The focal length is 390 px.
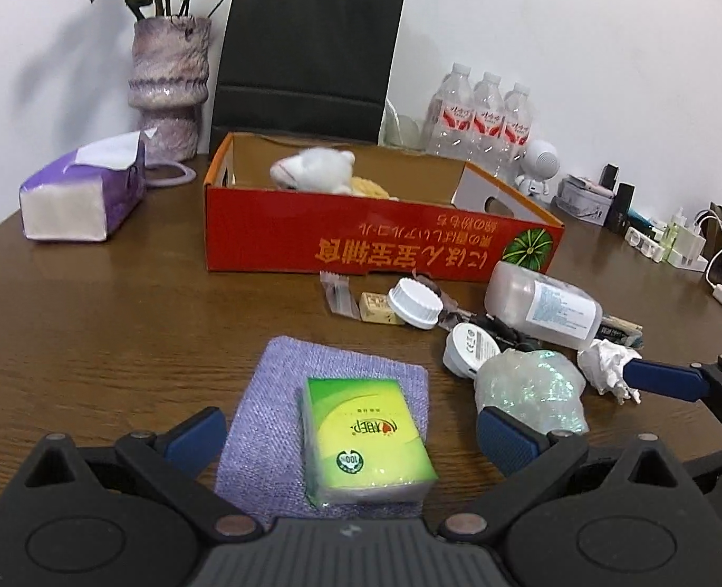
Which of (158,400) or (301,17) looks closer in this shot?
(158,400)

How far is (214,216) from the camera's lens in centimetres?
26.8

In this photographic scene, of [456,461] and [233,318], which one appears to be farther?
[233,318]

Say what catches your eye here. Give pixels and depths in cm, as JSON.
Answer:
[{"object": "red cardboard box", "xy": [355, 233], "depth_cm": 30.4}, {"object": "plush toy", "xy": [315, 170], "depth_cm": 27.9}]

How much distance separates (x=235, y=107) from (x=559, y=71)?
0.623m

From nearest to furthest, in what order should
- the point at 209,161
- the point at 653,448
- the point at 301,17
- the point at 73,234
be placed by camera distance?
the point at 653,448 → the point at 73,234 → the point at 301,17 → the point at 209,161

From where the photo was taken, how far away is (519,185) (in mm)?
721

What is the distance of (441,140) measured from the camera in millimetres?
651

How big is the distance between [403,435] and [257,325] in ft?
0.427

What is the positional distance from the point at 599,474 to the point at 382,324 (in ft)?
0.673

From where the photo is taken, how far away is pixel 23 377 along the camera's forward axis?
0.166 m

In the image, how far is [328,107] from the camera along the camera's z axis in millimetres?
538

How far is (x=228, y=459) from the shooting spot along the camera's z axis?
0.159 metres

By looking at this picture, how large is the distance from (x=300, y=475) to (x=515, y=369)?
4.64 inches

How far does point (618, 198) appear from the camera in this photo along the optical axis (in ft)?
2.302

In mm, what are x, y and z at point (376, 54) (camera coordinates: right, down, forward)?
(25, -349, 499)

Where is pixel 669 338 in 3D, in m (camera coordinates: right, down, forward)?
(0.366, 0.047, 0.358)

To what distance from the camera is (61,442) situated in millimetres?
71
